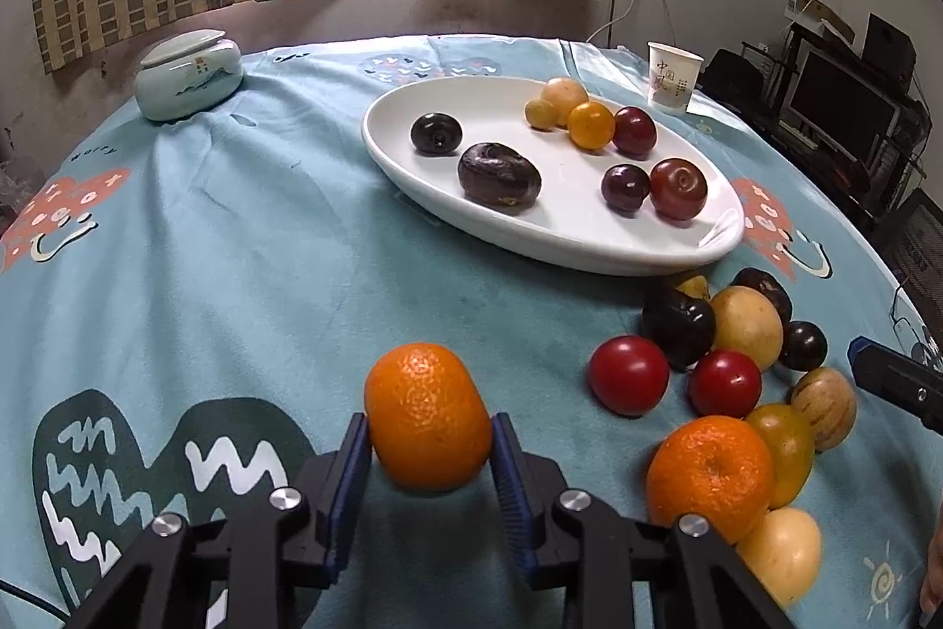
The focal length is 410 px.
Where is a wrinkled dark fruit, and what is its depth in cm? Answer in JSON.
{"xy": [499, 175], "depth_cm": 19.5}
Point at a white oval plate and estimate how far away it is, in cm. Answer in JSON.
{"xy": [561, 244], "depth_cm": 15.3}
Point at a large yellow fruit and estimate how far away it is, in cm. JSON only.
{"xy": [746, 324], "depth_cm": 14.1}
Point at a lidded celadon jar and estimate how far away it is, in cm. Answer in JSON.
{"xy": [190, 73], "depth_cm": 31.6}
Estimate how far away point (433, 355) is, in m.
0.113
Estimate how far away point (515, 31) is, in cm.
90.5
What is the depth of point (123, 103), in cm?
80.1
